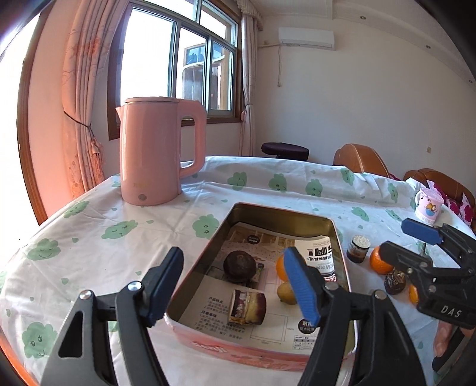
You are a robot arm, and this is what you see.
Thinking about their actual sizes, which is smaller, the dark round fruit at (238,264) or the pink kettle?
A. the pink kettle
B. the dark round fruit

B

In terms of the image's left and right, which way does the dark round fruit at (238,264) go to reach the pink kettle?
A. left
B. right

A

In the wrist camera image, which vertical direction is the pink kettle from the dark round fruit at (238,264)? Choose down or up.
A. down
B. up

B

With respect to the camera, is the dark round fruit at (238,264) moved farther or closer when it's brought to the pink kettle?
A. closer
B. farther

B

